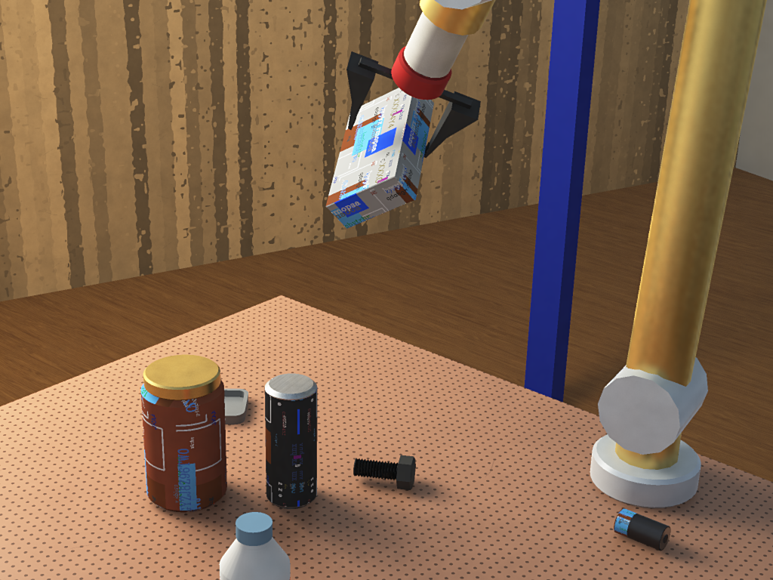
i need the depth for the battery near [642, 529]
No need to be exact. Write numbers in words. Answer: One hundred twenty centimetres
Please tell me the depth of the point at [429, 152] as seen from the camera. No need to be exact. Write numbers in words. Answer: One hundred thirty-four centimetres
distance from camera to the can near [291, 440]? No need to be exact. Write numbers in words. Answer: One hundred twenty-one centimetres
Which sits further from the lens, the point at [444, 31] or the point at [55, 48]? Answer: The point at [55, 48]
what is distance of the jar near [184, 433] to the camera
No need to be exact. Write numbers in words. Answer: One hundred twenty centimetres
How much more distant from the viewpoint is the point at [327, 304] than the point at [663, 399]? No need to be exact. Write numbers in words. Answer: Two hundred fifty-four centimetres
